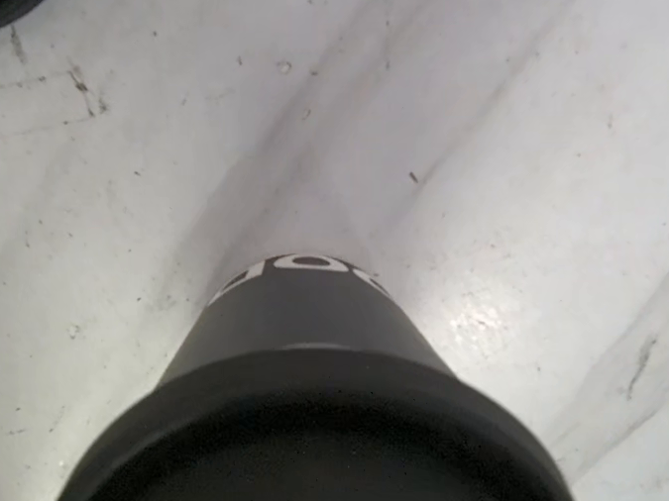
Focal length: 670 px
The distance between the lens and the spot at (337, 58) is 18.6 centimeters.
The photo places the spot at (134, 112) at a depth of 18.6 centimeters.
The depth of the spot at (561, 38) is 19.0 centimeters.
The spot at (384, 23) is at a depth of 18.5 centimeters.
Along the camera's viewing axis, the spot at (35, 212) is 19.1 centimeters out.
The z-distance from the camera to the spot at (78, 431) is 21.0 centimeters.
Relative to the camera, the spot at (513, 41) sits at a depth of 18.9 centimeters.
